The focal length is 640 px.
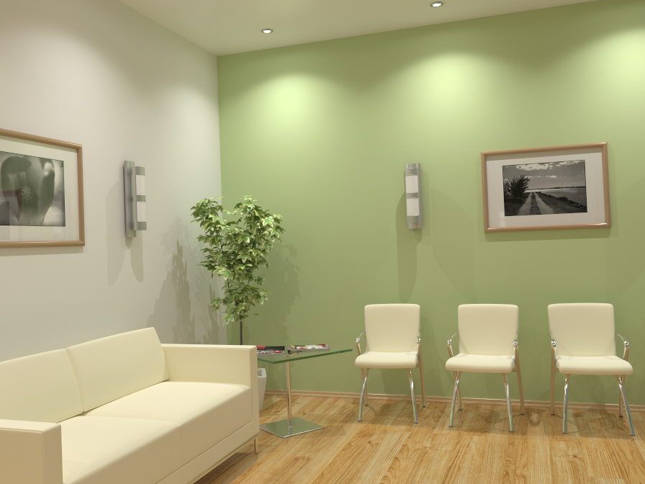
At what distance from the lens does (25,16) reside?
3.90m

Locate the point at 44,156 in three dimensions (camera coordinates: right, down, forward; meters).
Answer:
(-1.77, -0.54, 4.02)

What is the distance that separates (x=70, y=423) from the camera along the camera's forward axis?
344 cm

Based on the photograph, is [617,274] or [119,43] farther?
[617,274]

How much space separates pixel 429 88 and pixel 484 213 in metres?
1.22

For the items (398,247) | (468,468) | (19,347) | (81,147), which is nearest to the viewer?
(19,347)

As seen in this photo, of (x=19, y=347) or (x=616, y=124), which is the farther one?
(x=616, y=124)

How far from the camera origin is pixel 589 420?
5.00m

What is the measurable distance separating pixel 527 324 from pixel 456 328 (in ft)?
1.95

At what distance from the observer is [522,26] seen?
214 inches

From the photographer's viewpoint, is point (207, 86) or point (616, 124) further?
point (207, 86)

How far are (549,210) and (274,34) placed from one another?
2867mm

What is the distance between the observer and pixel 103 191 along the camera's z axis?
15.0ft

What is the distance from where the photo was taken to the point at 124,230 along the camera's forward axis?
4.79 m

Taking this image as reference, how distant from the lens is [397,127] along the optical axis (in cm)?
578

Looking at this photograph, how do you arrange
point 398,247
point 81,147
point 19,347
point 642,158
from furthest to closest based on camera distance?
point 398,247, point 642,158, point 81,147, point 19,347

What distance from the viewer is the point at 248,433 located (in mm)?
4309

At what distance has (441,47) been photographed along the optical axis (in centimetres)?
565

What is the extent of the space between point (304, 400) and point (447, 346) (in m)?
1.40

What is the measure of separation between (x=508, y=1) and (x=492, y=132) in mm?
1063

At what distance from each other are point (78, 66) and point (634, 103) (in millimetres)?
4282

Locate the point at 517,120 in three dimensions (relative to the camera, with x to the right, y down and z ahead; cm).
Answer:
(167, -104, 546)

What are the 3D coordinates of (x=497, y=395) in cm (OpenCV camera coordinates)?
(150, 131, 554)
